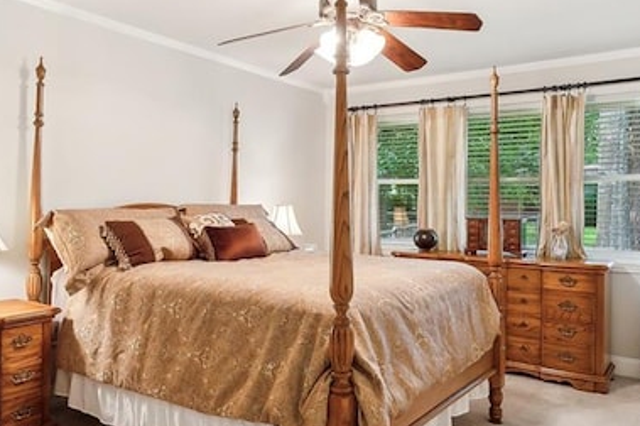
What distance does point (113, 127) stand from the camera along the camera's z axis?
3.84 m

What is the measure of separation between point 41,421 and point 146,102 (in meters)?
2.22

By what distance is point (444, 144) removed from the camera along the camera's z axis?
5.16 m

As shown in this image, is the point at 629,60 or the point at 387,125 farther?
the point at 387,125

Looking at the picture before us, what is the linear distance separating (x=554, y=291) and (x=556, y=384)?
0.67 meters

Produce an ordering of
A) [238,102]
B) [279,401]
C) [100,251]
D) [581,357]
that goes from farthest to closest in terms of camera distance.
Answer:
[238,102] → [581,357] → [100,251] → [279,401]

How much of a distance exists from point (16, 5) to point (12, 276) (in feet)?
5.26

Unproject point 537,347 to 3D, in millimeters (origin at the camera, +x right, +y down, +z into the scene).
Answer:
(1629, 1003, 4226)

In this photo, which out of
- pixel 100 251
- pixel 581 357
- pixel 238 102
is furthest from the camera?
pixel 238 102

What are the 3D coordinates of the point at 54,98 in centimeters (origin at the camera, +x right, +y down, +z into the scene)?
(-167, -72, 350)

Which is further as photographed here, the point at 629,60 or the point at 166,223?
the point at 629,60

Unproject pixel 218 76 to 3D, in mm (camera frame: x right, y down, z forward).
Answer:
(-846, -1135, 4638)

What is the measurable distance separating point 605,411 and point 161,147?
11.5 ft

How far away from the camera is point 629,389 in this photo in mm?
4013

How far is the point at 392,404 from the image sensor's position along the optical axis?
2.22 m

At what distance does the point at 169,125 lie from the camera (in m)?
4.24

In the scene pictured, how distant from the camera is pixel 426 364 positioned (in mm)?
2538

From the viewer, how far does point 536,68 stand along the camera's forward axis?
4740 mm

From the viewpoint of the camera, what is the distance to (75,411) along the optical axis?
3.42m

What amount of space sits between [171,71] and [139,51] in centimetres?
30

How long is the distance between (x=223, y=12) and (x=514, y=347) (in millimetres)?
3229

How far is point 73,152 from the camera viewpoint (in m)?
3.61

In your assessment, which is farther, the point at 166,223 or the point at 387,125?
the point at 387,125
